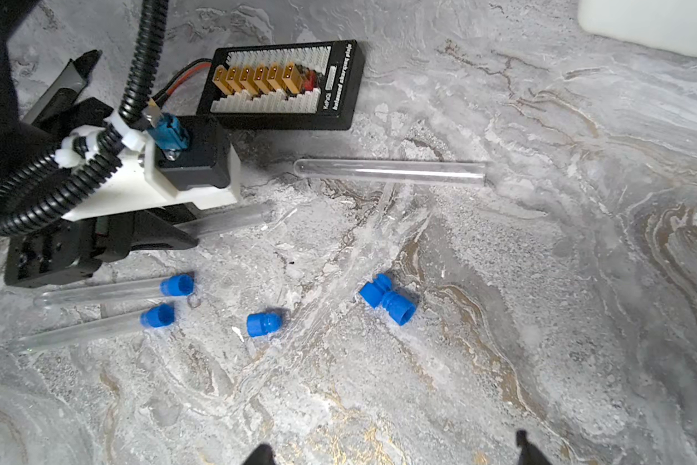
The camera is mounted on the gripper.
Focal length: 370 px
Q: The black rectangular connector board at (270, 85) less wide than 4 centimetres? Reply YES or NO.
A: NO
Q: How far away does the bright blue plastic stopper at (178, 287) sit from the point where this was shot? No need to be exact. Don't use digits.
A: twenty-nine centimetres
